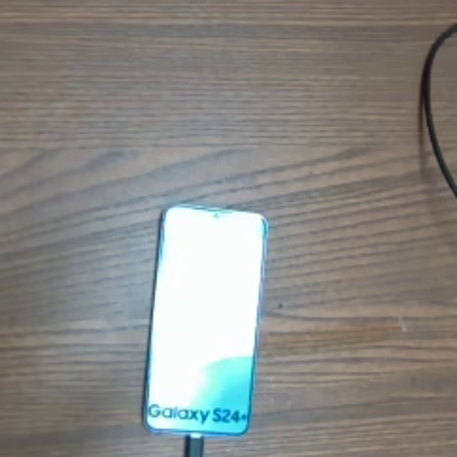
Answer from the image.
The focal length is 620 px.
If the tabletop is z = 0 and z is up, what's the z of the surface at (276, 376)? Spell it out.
zero centimetres
